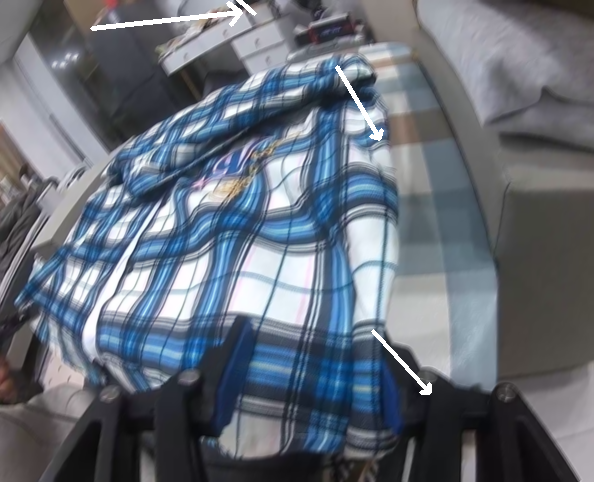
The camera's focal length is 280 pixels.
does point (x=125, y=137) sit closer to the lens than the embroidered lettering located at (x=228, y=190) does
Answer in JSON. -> {"value": false}
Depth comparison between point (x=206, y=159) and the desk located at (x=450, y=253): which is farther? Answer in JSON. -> {"value": "point (x=206, y=159)"}
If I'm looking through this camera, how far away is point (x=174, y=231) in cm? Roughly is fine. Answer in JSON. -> {"value_cm": 23}
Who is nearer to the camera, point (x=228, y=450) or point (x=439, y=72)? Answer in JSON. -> {"value": "point (x=228, y=450)"}
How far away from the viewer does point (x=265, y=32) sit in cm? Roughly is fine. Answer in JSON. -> {"value_cm": 129}
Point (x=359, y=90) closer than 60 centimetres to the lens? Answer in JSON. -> {"value": true}
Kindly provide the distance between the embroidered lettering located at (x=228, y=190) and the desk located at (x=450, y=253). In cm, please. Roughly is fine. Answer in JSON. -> {"value_cm": 19}
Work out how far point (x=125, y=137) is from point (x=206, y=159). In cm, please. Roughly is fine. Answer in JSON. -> {"value_cm": 268}
